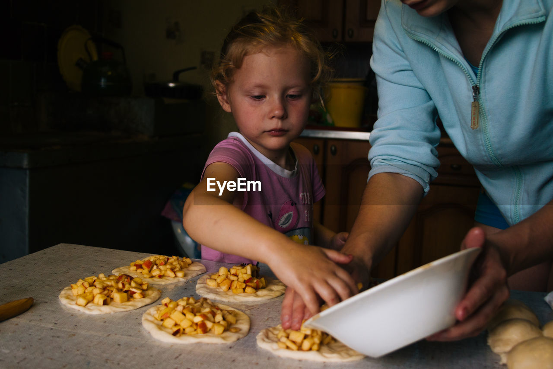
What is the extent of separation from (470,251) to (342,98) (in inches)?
82.6

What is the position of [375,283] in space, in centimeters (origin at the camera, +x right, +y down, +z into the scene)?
(20, 20, 93)

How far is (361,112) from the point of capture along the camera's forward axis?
8.54ft

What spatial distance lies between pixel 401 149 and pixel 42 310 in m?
0.77

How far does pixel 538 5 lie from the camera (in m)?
0.82

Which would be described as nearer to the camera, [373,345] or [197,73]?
[373,345]

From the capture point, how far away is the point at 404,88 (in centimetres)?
105

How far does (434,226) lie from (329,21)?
1278mm

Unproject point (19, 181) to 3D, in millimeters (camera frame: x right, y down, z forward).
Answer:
(-1010, -12, 1836)

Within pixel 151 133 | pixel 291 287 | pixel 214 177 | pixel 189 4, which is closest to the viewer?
pixel 291 287

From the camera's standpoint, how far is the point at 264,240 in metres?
0.73

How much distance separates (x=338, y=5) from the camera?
2627 millimetres

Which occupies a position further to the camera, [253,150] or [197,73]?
[197,73]

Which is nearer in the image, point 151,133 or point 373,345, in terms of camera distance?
point 373,345

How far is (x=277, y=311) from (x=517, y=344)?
1.30 ft

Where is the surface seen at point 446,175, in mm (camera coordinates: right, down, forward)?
(811, -41, 2229)

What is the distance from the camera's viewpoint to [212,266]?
110cm

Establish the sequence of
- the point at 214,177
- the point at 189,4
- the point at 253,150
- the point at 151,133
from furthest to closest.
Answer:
the point at 189,4 → the point at 151,133 → the point at 253,150 → the point at 214,177

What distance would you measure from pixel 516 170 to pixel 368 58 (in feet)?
6.68

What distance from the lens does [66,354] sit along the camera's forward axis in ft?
2.23

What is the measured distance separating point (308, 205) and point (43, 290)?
0.72 metres

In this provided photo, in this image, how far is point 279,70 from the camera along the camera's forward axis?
116 centimetres

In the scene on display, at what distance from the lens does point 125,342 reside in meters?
0.72
